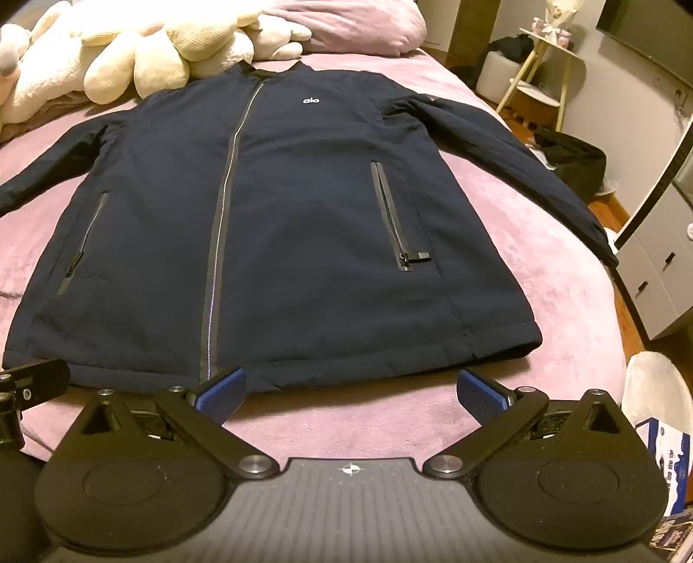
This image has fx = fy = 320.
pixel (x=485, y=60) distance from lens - 184 centimetres.
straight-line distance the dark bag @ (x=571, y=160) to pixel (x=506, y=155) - 161 centimetres.
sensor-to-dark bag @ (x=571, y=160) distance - 141 centimetres.
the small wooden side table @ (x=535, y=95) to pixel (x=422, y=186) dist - 208 centimetres.
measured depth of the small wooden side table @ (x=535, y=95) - 156 centimetres.
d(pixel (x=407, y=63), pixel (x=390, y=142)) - 63 centimetres.
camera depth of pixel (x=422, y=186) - 31 centimetres.
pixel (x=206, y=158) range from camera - 37 centimetres.
